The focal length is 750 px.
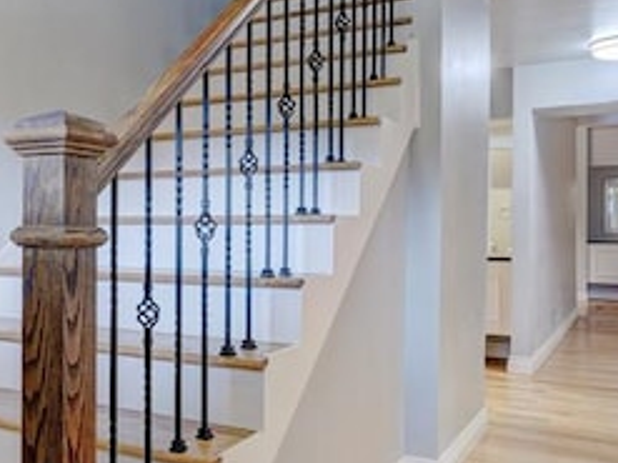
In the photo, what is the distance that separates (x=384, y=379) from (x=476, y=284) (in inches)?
41.1

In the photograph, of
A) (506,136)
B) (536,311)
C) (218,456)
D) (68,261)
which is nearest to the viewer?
(68,261)

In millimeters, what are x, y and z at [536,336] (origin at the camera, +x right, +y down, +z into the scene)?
(1582, 775, 5990)

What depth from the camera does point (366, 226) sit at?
257 centimetres

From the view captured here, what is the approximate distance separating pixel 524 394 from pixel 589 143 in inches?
255

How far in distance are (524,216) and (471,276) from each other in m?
2.33

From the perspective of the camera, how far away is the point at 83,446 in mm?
1275

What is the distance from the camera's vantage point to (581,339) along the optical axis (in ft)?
24.2

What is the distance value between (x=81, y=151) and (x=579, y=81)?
4955 mm

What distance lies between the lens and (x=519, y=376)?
5.55m

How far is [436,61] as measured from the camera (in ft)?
10.2

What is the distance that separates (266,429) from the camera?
6.01ft

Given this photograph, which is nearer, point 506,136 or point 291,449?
point 291,449

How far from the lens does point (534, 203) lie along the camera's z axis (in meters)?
5.91

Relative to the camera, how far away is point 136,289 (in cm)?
234

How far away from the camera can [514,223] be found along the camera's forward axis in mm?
5834

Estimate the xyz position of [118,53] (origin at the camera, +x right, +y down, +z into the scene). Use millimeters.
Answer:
(-845, -786, 3212)

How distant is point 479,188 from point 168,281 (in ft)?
6.38

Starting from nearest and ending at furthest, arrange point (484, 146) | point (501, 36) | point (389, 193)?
point (389, 193) → point (484, 146) → point (501, 36)

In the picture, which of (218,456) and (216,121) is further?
(216,121)

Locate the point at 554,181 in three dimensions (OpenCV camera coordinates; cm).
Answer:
(195, -41, 691)

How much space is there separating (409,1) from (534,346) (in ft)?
10.7

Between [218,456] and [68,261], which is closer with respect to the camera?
[68,261]
